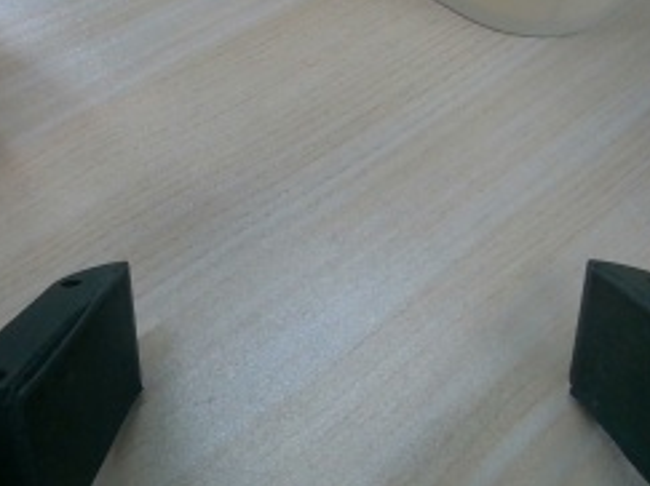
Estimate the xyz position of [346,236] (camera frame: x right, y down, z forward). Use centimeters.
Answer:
(0.4, -0.1, 12.0)

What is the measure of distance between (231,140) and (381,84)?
39 mm

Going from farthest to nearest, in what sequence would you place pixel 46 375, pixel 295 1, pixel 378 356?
pixel 295 1 → pixel 378 356 → pixel 46 375

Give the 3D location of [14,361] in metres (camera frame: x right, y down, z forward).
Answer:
(-0.034, 0.013, 0.062)

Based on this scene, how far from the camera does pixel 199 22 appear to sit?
5.98 inches

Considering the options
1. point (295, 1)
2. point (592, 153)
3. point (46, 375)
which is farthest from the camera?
point (295, 1)

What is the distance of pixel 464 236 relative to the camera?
12.1 cm

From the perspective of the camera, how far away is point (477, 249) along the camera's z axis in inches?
4.70

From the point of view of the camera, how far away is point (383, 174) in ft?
0.42

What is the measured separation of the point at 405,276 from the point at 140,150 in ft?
0.21

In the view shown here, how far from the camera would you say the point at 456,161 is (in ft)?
0.43

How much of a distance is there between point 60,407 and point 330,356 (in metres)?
0.05

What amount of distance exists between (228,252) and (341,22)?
0.07m

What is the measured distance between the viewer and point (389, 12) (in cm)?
15.6

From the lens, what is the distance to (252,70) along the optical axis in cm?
14.3

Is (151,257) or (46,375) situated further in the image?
(151,257)

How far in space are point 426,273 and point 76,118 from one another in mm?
88

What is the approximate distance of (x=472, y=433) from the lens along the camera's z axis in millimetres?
101

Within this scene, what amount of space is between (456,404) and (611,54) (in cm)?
10.2

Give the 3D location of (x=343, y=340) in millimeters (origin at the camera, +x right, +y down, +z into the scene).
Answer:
(3, 18, 109)

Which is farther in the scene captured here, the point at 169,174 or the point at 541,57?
the point at 541,57

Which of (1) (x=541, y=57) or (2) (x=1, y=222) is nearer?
(2) (x=1, y=222)

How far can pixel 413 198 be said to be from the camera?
4.93 inches
